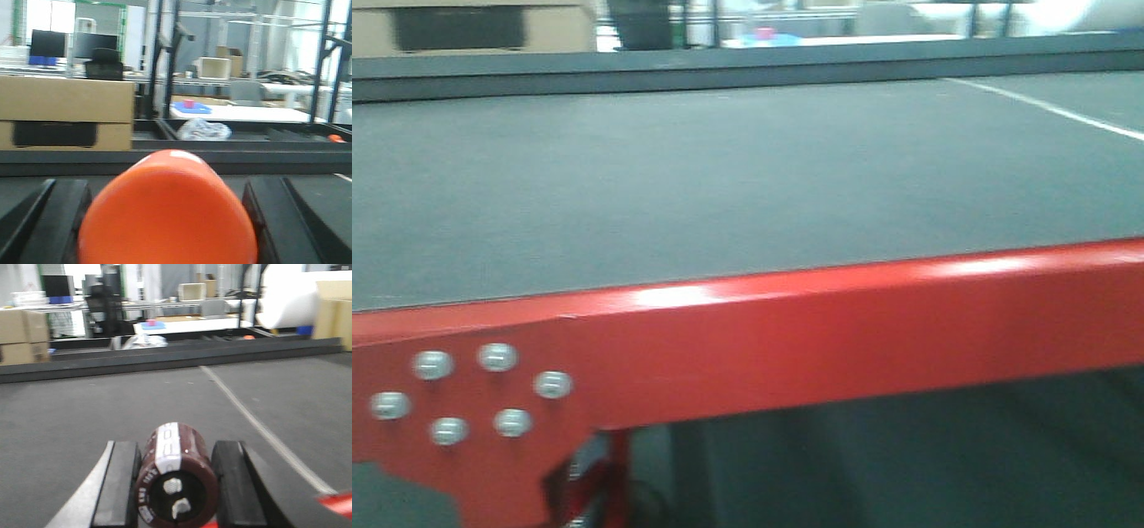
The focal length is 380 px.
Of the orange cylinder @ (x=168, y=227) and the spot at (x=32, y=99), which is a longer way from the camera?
the spot at (x=32, y=99)
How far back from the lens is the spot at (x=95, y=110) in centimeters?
119.4 centimeters
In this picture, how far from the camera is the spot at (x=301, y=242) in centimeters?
8.6 centimeters
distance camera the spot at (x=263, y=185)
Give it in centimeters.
10.4 centimeters
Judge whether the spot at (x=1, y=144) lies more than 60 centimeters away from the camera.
yes
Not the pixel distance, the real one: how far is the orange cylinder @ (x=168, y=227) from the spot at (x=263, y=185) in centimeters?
2.9 centimeters
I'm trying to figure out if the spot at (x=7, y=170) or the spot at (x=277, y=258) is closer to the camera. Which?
the spot at (x=277, y=258)
